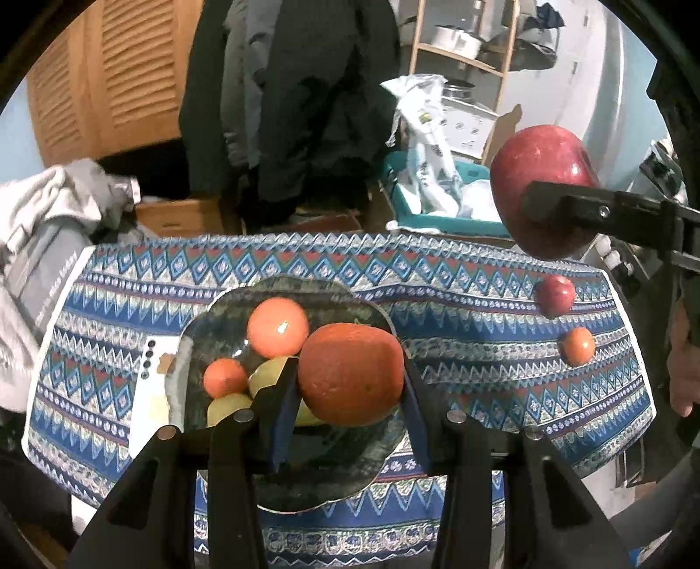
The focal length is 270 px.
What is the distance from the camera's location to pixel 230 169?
20.10 inches

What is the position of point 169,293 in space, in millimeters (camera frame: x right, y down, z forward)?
(-251, -3, 318)

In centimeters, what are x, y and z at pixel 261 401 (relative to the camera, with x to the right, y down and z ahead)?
(-3.0, 3.6, 8.4)

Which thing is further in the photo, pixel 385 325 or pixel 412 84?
pixel 412 84

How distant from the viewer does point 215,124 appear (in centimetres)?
42.5

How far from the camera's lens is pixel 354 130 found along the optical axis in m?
0.52

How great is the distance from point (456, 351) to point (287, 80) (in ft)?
1.64

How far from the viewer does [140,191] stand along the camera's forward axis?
64.4 centimetres

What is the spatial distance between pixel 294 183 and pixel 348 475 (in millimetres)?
529

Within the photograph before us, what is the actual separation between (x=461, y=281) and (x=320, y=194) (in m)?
0.59

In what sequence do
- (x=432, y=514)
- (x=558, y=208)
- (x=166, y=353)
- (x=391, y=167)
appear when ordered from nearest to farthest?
(x=558, y=208) < (x=432, y=514) < (x=166, y=353) < (x=391, y=167)

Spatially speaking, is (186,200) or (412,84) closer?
(412,84)

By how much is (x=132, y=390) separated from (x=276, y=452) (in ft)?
1.01

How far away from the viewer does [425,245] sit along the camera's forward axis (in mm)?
397

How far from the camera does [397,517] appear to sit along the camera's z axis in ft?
0.61

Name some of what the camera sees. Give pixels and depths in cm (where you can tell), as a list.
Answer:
- small red apple (556, 295): 34.5 cm
- blue patterned cloth (481, 306): 36.6 cm
- white phone (148, 394): 23.3 cm
- small mandarin (225, 378): 23.5 cm
- dark glass plate (350, 472)

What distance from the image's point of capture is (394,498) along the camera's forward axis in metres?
0.20

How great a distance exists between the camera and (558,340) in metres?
0.35
